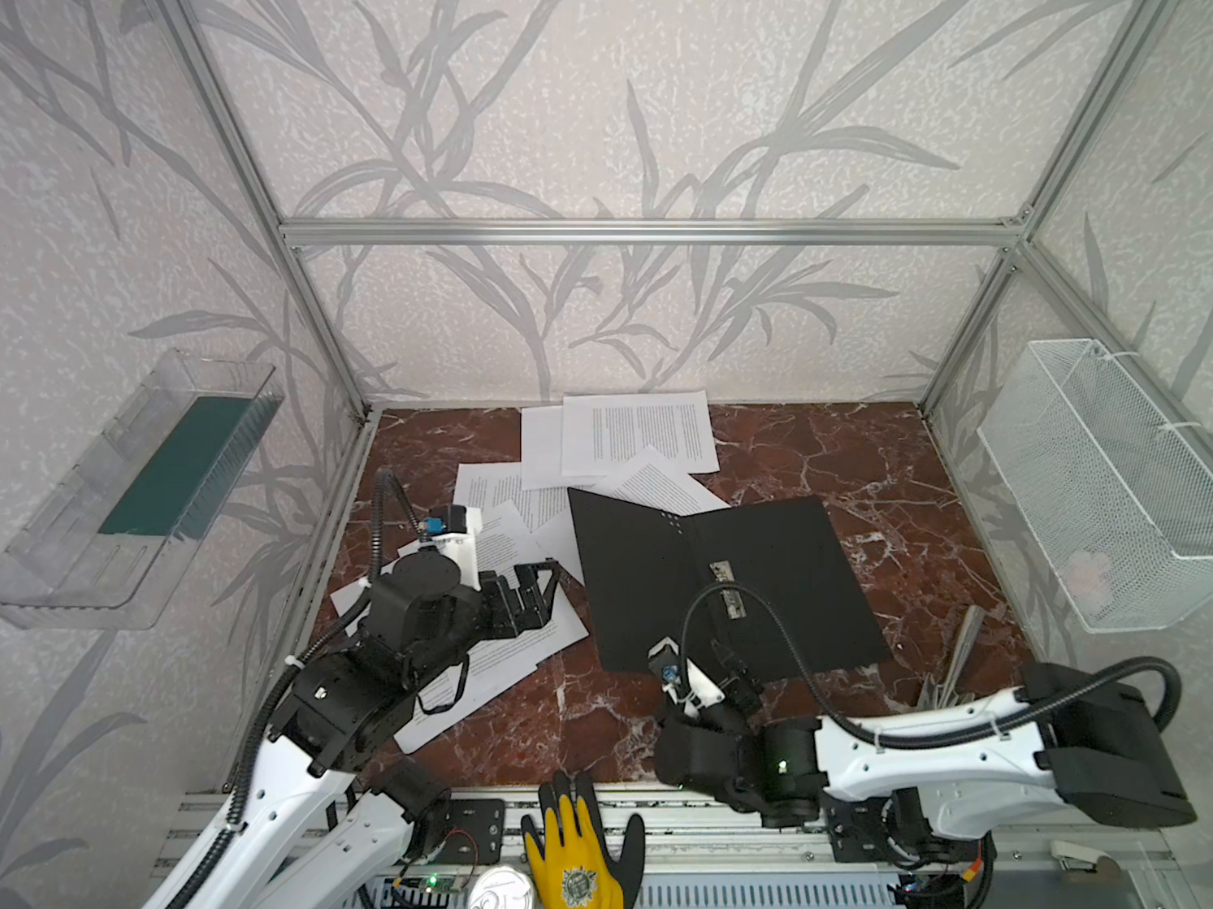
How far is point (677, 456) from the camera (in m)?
1.156
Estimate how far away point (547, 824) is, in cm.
73.9
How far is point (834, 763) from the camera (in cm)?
52.6
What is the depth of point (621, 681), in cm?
87.4
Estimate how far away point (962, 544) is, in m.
1.036
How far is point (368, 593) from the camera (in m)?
0.489
